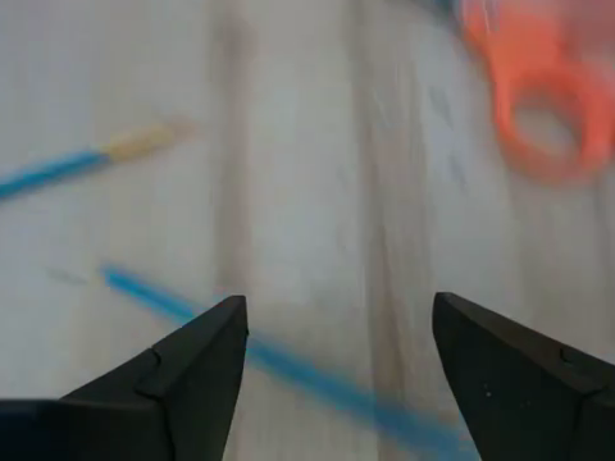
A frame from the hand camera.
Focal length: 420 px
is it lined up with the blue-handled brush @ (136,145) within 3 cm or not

nope

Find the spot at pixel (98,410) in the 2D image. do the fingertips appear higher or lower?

higher

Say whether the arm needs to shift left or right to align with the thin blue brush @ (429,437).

right

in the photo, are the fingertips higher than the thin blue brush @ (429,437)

yep

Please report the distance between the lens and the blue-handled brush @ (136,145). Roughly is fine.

about 15 cm

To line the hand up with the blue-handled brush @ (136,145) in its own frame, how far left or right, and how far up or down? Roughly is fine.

left 7 cm, up 3 cm

